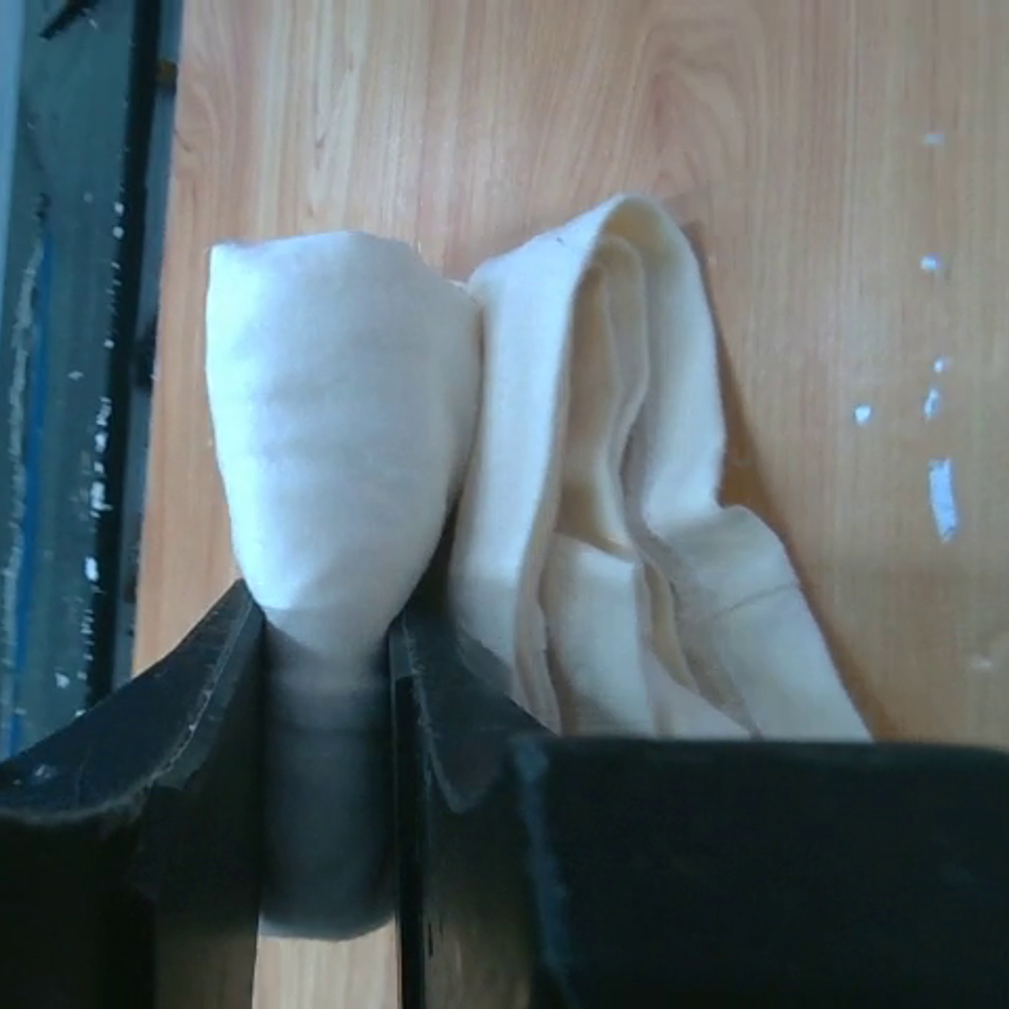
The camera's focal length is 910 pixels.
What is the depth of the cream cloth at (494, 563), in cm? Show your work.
Physical span ≈ 6.8 cm
Edges: (252, 593), (768, 531)
Apparent span = √((768 - 252)² + (593 - 531)²) = 520 px
Depth = focal length · physical span / apparent span = 910 · 6.8 / 520 = 11.9 cm
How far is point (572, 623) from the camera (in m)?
0.118
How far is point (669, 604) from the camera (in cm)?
12.3
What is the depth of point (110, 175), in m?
0.307
